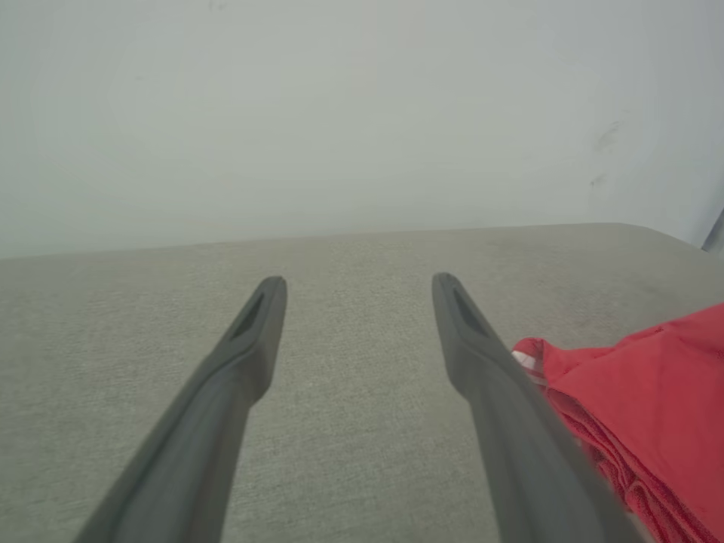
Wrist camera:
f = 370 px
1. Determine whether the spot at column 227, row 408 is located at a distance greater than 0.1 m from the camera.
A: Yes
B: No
B
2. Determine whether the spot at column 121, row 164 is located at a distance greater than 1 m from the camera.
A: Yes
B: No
B
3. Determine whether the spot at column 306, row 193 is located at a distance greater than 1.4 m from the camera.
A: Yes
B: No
B
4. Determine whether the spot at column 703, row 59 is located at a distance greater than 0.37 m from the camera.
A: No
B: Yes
B
